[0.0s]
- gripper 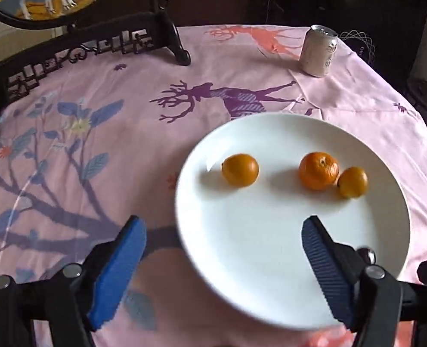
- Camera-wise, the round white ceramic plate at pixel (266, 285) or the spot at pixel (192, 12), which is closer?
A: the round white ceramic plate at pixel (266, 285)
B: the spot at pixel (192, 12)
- A
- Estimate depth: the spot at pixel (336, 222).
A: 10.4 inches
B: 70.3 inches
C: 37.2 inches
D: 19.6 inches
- A
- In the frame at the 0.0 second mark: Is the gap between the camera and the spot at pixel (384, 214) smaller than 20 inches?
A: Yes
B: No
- A
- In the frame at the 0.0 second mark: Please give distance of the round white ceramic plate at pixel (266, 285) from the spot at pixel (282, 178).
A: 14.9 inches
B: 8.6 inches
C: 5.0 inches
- C
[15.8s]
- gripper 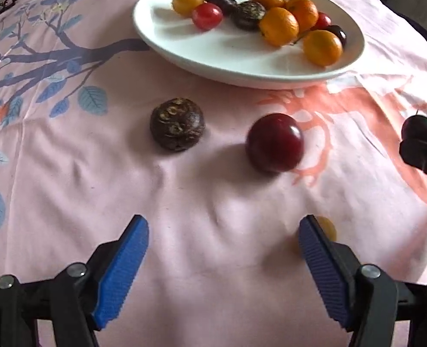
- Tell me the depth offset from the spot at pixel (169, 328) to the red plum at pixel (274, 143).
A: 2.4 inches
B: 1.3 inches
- B
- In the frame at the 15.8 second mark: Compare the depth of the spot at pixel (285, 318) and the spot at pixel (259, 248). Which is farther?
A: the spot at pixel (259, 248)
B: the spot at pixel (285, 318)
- A
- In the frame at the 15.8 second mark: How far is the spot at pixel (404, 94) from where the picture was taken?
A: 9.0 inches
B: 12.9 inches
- A
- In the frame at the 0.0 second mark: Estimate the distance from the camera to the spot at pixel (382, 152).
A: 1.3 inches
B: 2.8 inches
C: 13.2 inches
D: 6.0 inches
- C
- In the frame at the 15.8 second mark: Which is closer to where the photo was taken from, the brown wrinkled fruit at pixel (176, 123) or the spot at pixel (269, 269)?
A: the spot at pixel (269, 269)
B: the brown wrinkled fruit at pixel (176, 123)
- A
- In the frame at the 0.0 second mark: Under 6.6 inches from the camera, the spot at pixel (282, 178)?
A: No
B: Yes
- A
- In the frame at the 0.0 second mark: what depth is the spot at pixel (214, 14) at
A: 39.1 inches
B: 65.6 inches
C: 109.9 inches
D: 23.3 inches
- A
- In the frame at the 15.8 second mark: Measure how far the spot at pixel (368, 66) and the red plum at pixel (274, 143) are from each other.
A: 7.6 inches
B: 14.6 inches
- A
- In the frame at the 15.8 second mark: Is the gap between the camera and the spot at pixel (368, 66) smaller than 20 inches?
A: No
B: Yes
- B
